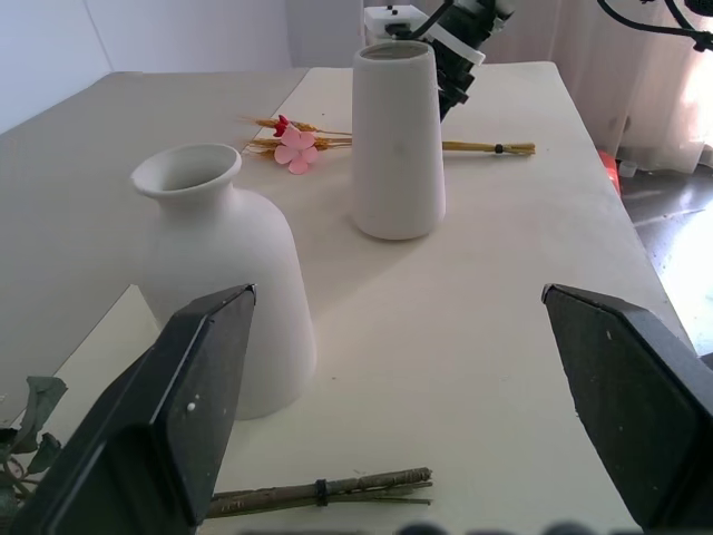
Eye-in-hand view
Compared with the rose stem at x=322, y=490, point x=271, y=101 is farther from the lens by 43 centimetres.
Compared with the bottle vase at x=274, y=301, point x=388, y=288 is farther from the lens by 10 centimetres.
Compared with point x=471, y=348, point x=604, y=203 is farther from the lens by 10 centimetres.
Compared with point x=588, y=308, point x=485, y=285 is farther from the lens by 23 centimetres.
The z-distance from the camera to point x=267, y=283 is 22 centimetres.
